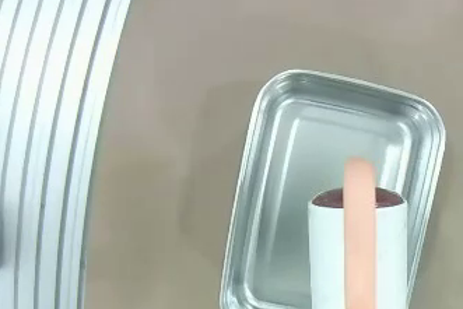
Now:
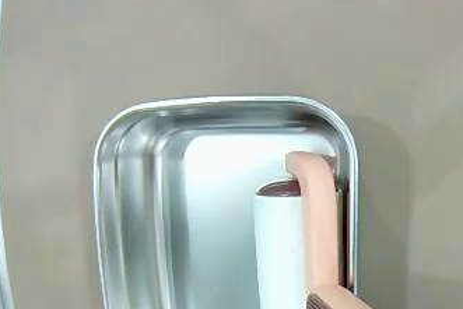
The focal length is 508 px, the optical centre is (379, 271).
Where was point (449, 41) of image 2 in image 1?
out of view
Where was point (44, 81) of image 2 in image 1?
[180, 30]
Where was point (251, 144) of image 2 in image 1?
[348, 123]
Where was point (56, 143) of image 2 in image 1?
[181, 83]
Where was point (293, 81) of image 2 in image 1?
[386, 87]
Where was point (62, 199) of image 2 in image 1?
[174, 129]
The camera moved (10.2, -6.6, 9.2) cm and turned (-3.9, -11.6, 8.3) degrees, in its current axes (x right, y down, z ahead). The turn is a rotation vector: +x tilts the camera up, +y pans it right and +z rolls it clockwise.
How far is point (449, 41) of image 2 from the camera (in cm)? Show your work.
Match in image 1: out of view, so can't triangulate
Depth by eye ~ 25.1 cm
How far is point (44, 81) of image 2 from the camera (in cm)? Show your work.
Match in image 1: (180, 30)
Lens distortion: too large to triangulate
Depth by eye ~ 25.2 cm
